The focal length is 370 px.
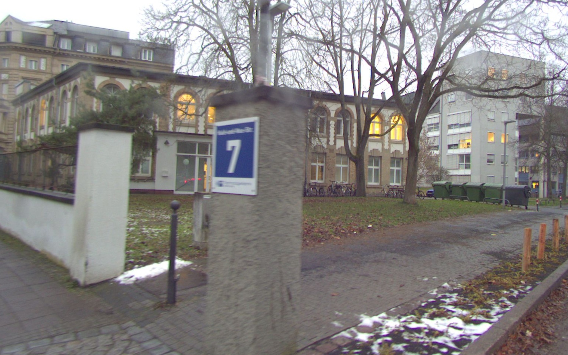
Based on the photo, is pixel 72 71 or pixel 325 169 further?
pixel 325 169

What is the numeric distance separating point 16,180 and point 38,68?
153 ft

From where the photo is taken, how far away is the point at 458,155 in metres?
55.5

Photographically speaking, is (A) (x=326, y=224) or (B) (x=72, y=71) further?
(B) (x=72, y=71)

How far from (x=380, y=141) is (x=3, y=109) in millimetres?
44054

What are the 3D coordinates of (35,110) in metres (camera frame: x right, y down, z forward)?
(-20.68, -5.36, 31.28)

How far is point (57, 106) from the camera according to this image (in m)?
27.2

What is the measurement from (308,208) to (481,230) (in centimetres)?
592

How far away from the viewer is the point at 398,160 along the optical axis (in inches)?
1236

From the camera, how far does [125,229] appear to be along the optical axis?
789 centimetres

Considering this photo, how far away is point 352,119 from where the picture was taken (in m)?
29.3

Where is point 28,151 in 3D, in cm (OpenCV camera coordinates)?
(-528, -53, 778)

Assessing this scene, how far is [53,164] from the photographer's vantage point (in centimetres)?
648

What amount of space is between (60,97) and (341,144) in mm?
20963

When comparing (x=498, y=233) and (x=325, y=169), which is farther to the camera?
(x=325, y=169)

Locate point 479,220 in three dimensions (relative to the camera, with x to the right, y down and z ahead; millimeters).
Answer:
(6392, 1340, 11959)

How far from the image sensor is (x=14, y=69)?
45273mm

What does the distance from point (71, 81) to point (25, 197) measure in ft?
71.0

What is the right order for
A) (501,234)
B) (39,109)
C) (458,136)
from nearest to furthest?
(501,234)
(39,109)
(458,136)

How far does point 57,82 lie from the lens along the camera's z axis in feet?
89.5

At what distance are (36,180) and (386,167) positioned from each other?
2649 centimetres

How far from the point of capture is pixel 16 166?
335 inches

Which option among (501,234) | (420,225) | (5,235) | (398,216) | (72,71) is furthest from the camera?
(72,71)
